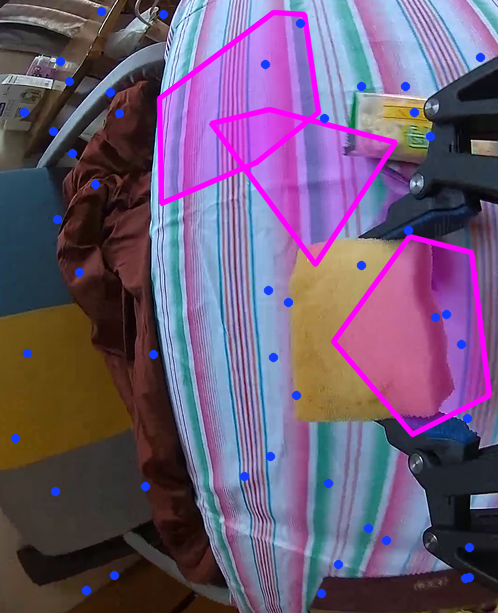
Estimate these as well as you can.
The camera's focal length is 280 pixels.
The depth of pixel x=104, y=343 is 39.8 centimeters.
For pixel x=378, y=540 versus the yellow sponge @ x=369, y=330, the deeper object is pixel x=378, y=540.
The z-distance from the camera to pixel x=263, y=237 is 20.0 centimeters.
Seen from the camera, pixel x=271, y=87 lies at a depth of 18.1 centimeters.
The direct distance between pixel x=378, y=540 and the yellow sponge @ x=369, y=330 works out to 23.2 centimeters.
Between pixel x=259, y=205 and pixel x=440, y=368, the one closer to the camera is pixel x=440, y=368.
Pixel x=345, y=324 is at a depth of 9.2 centimeters.
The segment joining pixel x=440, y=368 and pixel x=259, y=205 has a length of 16.6 centimeters.
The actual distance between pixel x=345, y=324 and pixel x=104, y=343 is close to 40.4 centimeters.
